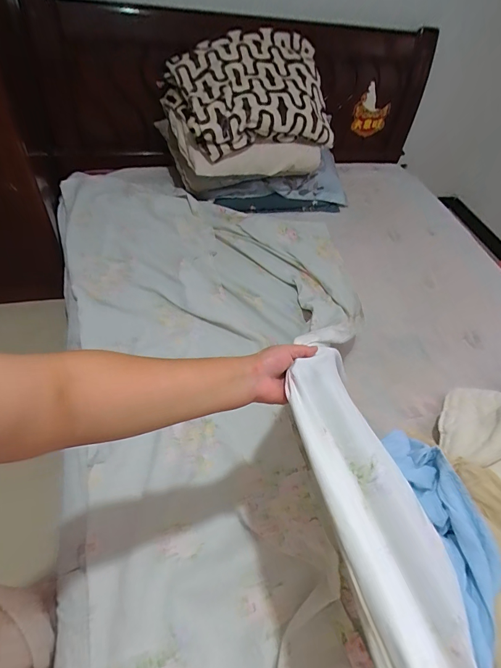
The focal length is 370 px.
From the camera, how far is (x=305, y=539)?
75.5cm

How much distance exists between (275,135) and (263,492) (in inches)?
43.73

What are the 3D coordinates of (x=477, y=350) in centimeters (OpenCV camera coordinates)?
(76.7, 5.7, 123.9)

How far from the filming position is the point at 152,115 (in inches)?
59.80

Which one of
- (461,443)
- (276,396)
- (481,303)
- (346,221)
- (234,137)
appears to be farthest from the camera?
(346,221)

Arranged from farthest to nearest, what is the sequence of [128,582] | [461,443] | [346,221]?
[346,221], [461,443], [128,582]

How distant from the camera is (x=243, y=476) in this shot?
917 millimetres

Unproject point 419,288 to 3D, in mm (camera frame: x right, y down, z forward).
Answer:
(630, -169, 1362)

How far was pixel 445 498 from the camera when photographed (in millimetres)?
803

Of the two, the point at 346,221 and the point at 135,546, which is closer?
the point at 135,546

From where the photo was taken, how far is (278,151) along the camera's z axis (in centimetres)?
130.1

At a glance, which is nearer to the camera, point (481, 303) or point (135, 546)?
point (135, 546)

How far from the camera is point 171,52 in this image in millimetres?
1173

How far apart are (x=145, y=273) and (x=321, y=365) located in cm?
95.4

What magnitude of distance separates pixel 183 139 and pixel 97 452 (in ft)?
3.448

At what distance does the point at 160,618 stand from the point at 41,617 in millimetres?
223

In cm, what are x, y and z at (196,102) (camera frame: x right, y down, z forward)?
(-17.4, -74.5, 118.1)

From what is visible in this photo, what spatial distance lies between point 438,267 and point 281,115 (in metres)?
0.818

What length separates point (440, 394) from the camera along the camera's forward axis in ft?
3.723

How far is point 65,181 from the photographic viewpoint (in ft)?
5.036

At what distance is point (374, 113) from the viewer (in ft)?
5.373

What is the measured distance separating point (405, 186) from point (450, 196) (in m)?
0.748
